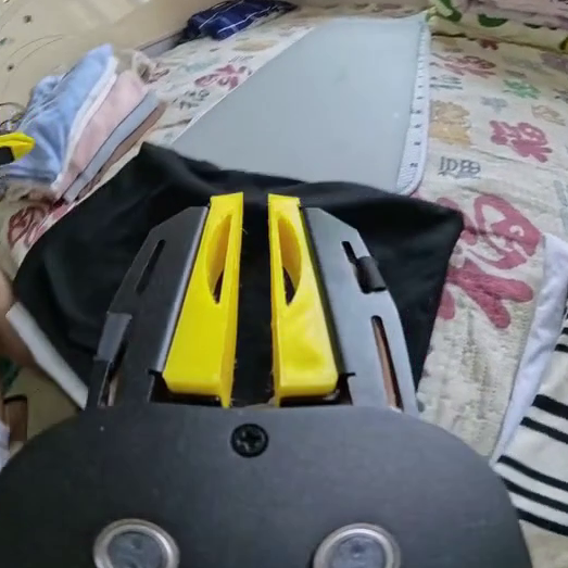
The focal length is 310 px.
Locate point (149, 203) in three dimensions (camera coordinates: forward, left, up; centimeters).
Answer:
(46.4, 22.4, 12.7)

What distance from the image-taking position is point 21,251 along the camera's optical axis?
49.1 cm

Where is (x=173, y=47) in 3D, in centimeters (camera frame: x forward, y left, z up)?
(134.0, 63.6, 134.9)

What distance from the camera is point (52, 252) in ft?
1.434

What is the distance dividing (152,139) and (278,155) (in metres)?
0.384

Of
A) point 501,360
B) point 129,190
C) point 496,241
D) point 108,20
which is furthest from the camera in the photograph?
point 108,20

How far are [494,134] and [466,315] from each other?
0.431 meters

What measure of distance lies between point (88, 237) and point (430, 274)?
0.521 m

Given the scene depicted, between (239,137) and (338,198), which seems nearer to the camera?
(338,198)

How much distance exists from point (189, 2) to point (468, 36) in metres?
1.609

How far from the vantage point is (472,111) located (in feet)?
1.833

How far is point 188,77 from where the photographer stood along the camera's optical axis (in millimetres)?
890

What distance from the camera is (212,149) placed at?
573 mm

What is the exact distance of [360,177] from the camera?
462 millimetres

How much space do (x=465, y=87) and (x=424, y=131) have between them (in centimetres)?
30.7

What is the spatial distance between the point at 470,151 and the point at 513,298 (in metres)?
0.313

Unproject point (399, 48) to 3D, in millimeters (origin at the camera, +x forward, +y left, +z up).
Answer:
(807, -426, 772)

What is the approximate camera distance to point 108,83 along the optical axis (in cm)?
55.5

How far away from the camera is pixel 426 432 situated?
0.180 ft

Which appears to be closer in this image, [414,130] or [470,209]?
[470,209]

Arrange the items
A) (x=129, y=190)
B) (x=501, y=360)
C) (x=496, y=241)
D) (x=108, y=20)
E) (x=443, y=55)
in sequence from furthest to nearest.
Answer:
(x=108, y=20)
(x=443, y=55)
(x=129, y=190)
(x=496, y=241)
(x=501, y=360)

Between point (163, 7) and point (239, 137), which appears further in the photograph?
point (163, 7)

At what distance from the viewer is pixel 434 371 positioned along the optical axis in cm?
31.3
